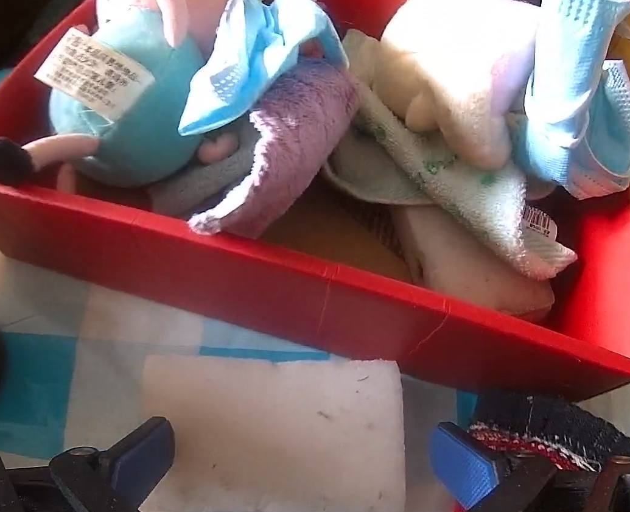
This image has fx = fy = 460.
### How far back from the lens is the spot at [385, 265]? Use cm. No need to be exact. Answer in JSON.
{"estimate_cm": 20}

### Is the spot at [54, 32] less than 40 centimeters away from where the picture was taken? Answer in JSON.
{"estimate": true}

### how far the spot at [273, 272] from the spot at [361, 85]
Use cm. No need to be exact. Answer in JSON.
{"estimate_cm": 10}

